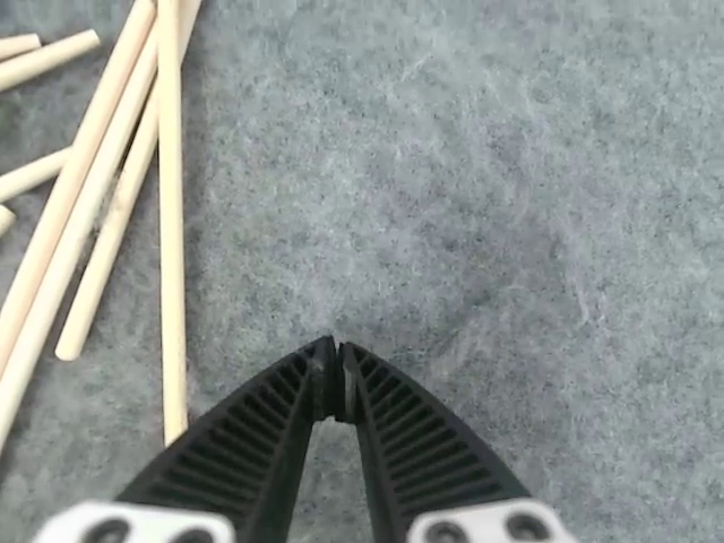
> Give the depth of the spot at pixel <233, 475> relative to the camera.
Approximately 8.5 centimetres.
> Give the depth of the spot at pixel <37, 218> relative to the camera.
Approximately 13.6 centimetres.
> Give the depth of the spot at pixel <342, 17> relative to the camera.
Approximately 17.2 centimetres.
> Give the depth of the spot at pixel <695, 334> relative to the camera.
Approximately 19.7 centimetres.
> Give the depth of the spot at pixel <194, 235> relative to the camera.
Approximately 14.9 centimetres.
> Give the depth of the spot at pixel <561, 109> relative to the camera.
Approximately 19.3 centimetres.
